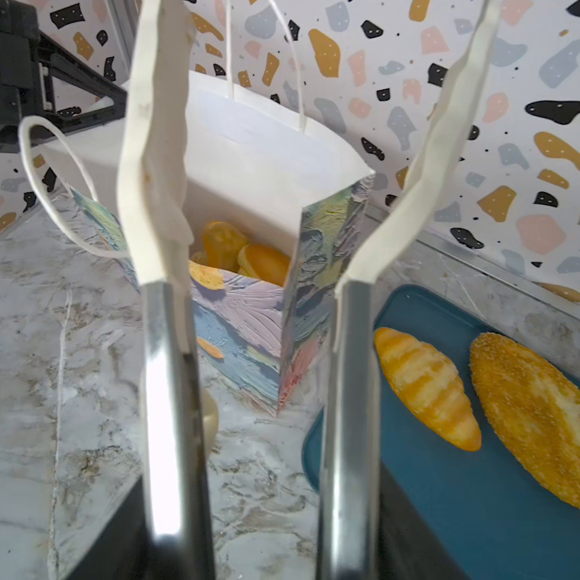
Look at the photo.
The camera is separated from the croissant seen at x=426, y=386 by 14.8in.
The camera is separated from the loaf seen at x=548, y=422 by 13.5in.
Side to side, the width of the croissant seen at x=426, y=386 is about 2.6in.
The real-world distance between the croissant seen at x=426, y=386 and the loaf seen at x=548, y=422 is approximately 4.2in.
